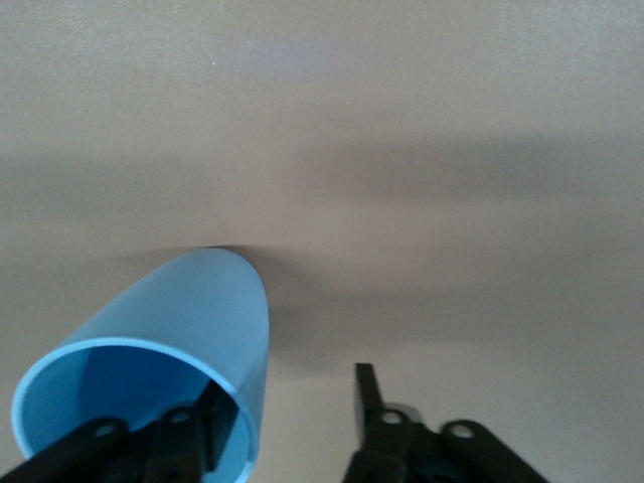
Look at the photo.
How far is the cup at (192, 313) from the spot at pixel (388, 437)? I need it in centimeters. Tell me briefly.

The Euclidean distance from the cup at (192, 313) to the spot at pixel (388, 437) measures 7.5cm.

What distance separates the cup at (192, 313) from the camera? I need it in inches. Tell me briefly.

The cup at (192, 313) appears at a camera distance of 5.3in.

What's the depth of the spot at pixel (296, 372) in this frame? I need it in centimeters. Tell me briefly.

From the viewpoint of this photo, the spot at pixel (296, 372) is 24.7cm away.

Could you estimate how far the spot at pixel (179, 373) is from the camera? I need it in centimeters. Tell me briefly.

The depth of the spot at pixel (179, 373) is 19.5cm.

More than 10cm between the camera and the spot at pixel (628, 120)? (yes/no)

yes

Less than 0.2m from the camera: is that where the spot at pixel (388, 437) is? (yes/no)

yes

